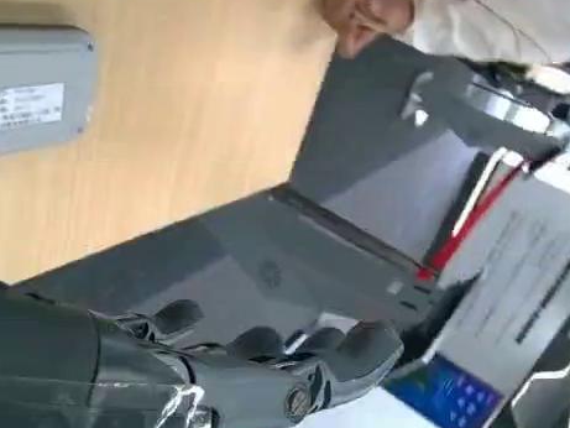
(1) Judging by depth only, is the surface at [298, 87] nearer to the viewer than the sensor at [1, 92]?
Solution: No
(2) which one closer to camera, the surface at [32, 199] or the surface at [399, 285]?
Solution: The surface at [32, 199]
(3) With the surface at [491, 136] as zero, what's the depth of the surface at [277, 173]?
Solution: -2696 mm
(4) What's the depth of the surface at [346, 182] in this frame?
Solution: 3488 mm
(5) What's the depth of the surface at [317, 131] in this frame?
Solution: 2730 mm
